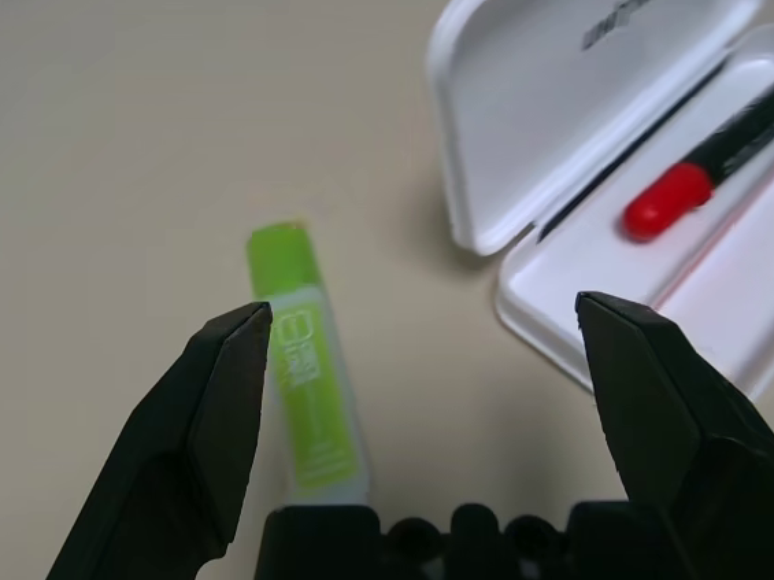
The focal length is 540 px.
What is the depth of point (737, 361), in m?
0.17
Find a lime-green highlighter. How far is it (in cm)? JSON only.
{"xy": [306, 362], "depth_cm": 17.8}
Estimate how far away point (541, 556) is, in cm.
6.1
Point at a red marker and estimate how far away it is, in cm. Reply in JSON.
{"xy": [689, 184], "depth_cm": 19.6}
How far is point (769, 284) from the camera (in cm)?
18.7
